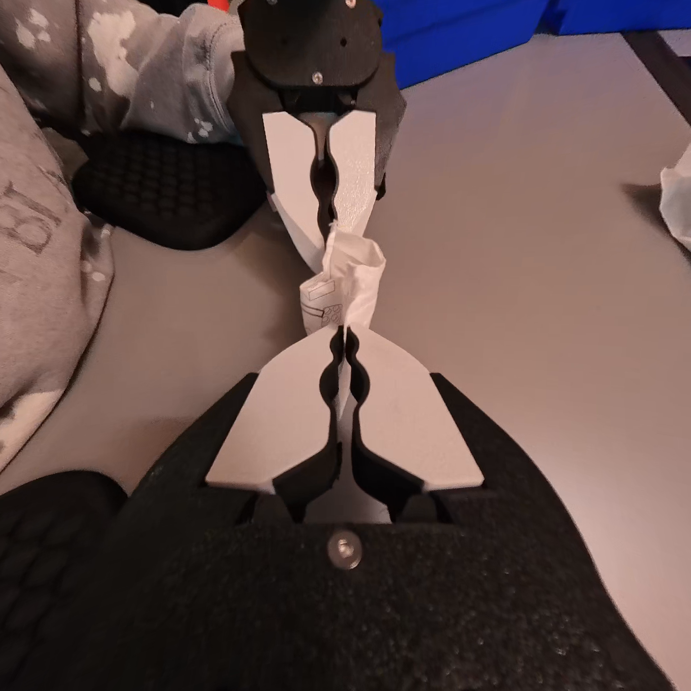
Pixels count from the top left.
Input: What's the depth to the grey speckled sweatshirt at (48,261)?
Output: Estimated at 18.3cm.
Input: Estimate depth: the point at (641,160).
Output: Maybe 28.0cm.
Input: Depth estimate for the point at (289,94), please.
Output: Close to 15.7cm.
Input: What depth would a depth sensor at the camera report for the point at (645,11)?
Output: 37.0cm or so.
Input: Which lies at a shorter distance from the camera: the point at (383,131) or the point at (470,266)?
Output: The point at (383,131) is closer to the camera.
